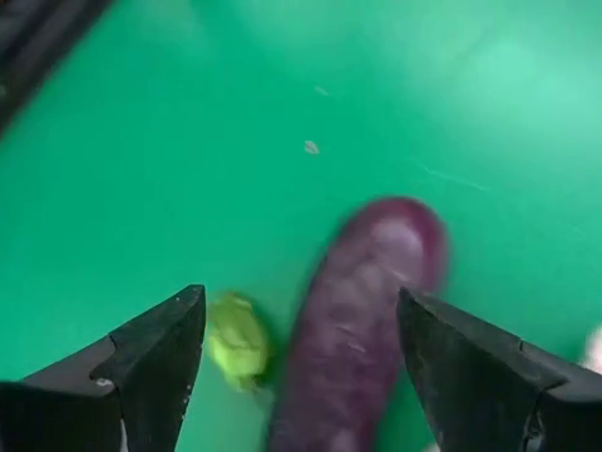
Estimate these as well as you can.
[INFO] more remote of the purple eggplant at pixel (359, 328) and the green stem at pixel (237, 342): the green stem
